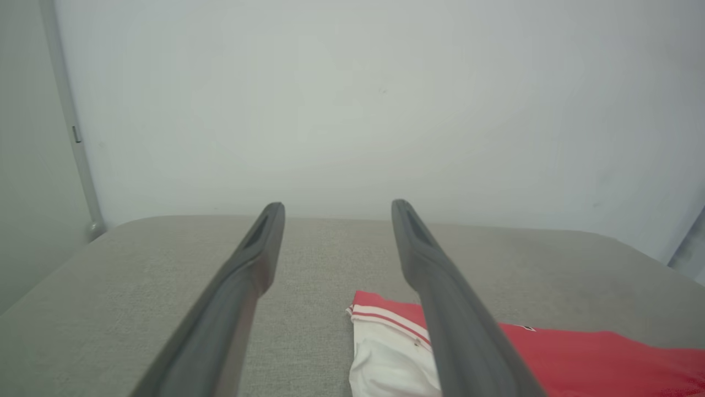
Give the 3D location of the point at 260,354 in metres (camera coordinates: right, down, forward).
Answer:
(-0.087, 0.159, 0.255)

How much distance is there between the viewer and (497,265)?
1.436 ft

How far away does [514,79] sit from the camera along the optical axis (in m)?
0.652

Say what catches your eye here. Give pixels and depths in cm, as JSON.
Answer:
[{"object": "shirt", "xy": [578, 358], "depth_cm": 26.9}]

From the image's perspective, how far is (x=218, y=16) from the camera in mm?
529

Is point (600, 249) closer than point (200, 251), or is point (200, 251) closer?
point (200, 251)

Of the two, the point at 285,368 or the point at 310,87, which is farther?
the point at 310,87

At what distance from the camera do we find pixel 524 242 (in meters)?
0.529

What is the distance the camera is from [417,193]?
2.389 ft

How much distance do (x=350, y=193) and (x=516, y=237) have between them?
38.7 cm

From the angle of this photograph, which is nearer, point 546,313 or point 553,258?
point 546,313

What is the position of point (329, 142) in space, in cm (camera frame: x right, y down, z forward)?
(-5.4, -11.2, 65.5)

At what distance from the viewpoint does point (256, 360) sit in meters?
0.249

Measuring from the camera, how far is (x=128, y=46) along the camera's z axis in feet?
1.730

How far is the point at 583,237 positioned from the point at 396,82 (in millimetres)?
554

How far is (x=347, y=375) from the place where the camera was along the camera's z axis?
0.812 feet

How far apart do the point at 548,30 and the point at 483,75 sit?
183 millimetres

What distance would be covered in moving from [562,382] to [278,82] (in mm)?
651
